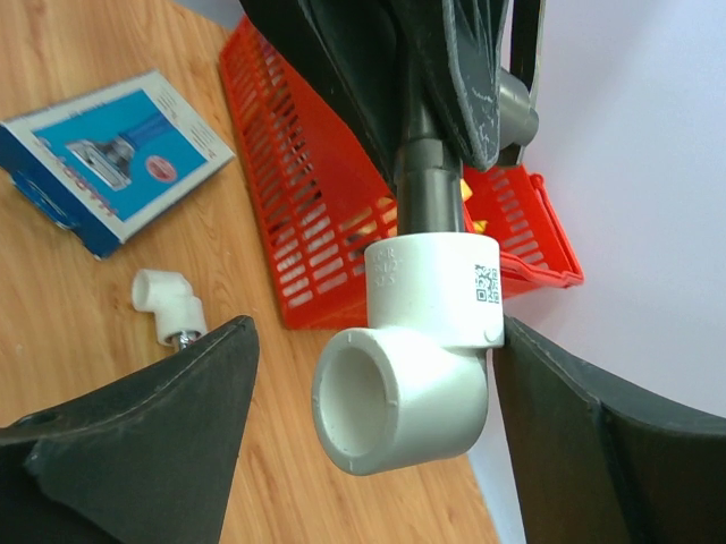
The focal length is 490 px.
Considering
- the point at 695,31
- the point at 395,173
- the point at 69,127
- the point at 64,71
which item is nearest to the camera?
the point at 395,173

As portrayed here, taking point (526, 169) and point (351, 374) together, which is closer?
point (351, 374)

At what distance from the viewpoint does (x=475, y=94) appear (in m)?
0.134

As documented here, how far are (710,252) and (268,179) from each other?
504mm

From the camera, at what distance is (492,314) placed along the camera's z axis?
0.401 feet

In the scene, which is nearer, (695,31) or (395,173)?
(395,173)

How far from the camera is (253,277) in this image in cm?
51.0

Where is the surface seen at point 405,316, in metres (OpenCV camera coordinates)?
(0.011, 0.011, 0.119)

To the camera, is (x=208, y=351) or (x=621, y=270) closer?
(x=208, y=351)

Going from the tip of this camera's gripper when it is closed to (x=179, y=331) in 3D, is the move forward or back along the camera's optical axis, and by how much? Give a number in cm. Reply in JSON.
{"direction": "forward", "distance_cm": 23.0}

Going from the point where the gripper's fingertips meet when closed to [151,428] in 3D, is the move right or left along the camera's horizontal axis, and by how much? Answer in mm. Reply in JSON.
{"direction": "left", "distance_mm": 33}

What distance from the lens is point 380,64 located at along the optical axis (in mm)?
149

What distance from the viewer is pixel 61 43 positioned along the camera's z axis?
45.4cm

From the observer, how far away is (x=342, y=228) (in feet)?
1.483

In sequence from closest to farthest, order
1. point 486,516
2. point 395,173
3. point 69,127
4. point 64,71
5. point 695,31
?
point 395,173
point 69,127
point 64,71
point 695,31
point 486,516

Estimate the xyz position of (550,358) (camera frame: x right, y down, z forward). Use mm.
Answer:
(41, 19, 104)

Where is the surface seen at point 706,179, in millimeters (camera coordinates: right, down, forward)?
(393, -106, 543)

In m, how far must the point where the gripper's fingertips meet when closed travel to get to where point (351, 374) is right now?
0.030

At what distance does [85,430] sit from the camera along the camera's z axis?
0.067m

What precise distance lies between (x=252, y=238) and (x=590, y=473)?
1.603 feet

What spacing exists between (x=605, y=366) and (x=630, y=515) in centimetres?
60.1

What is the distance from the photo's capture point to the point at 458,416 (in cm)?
11.4

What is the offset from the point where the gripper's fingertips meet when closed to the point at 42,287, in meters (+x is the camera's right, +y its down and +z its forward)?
(-0.225, -0.006, 0.198)

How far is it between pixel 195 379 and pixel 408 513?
0.501 meters

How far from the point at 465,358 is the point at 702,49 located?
632 mm

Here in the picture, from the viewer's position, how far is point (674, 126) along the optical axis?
0.564 m

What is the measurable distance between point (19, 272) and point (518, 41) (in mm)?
349
